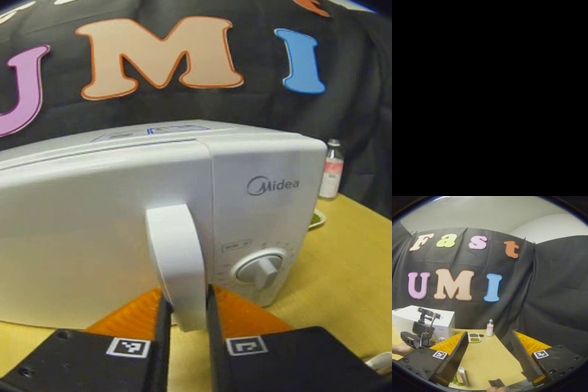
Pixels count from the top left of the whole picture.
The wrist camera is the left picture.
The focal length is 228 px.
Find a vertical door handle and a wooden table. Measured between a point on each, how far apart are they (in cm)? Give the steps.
Vertical door handle: pixel (176, 259), depth ~ 9.7 cm
Wooden table: pixel (370, 266), depth ~ 25.6 cm
Gap in the image plane ~ 30.3 cm
Depth gap = 25.6 - 9.7 = 15.9 cm
Distance = sqrt(gap in the image plane**2 + depth gap**2) = sqrt(30.3**2 + 15.9**2) = 34.2 cm
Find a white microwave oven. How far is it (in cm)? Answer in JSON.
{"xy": [72, 229], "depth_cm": 11.0}
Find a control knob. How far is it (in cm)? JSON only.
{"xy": [258, 271], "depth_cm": 15.0}
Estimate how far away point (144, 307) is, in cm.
10.5
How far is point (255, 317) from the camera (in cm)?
9.2
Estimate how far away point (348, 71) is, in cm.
39.4
